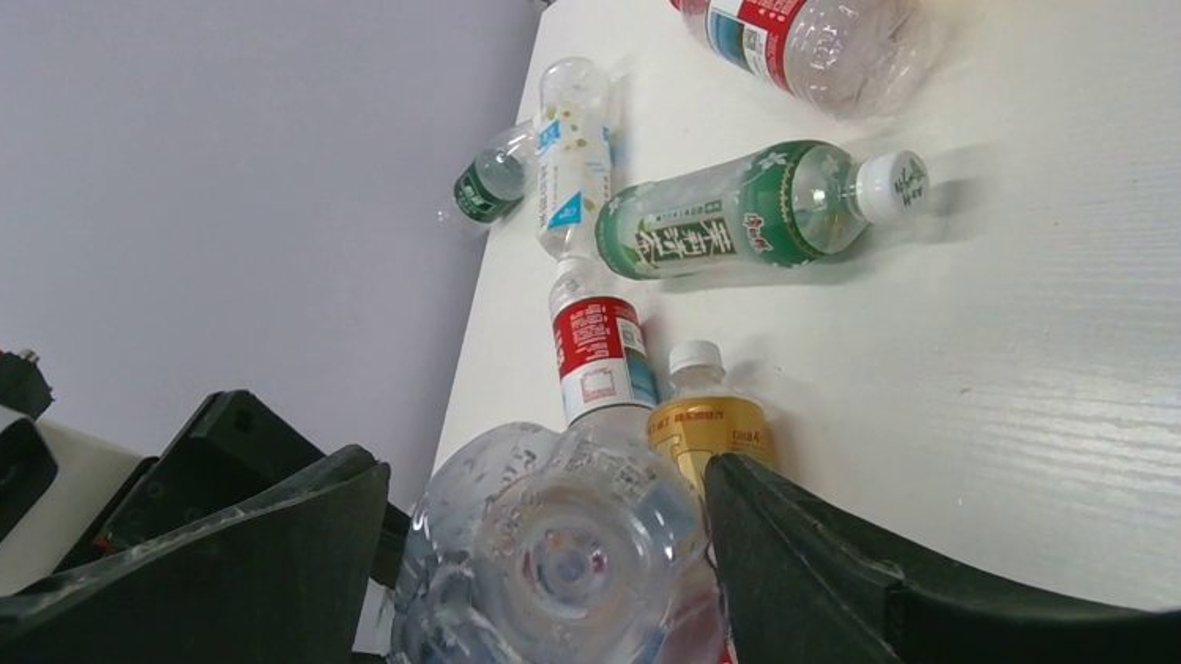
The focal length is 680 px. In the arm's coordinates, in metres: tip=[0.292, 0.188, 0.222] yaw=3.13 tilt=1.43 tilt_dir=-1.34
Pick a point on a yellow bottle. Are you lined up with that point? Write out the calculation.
Yellow bottle: at (705, 425)
Going straight down, the gripper lands at: (1050, 548)
Gap right in the image: about -0.117 m
Gap up in the image: about 0.075 m
Image right, in the arm's axes = (cos(yaw), sin(yaw)) = (cos(3.13), sin(3.13)) = (-1.000, 0.012)
Image up, in the arm's axes = (-sin(yaw), cos(yaw)) = (-0.012, -1.000)
Move = gap right * image right + gap up * image up = -0.117 * (-1.000, 0.012) + 0.075 * (-0.012, -1.000) = (0.116, -0.076) m
Target = tip + move = (0.292, 0.188) + (0.116, -0.076) = (0.408, 0.112) m
Length of the move = sqrt(0.116^2 + (-0.076)^2) = 0.139 m
Lined up (within 0.02 m)? 0.139 >= 0.02, so no
